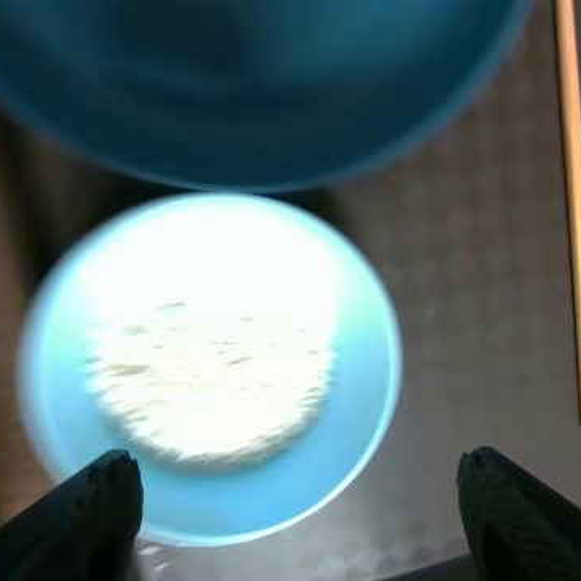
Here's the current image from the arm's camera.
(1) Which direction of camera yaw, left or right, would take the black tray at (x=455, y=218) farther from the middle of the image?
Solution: left
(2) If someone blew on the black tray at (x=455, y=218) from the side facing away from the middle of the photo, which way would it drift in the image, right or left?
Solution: left
